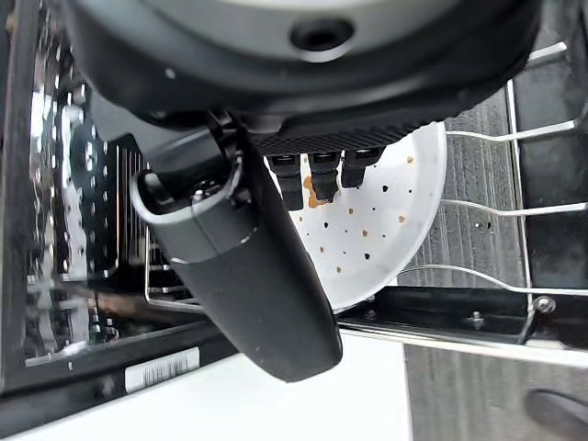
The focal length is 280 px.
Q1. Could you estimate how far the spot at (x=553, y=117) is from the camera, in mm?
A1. 140 millimeters

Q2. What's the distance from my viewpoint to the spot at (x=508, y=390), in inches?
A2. 18.7 inches

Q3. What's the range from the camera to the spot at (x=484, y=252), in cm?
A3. 16.3 centimeters

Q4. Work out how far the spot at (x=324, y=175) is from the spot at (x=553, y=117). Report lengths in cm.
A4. 11.9 centimeters

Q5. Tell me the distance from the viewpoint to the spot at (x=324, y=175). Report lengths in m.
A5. 0.148 meters

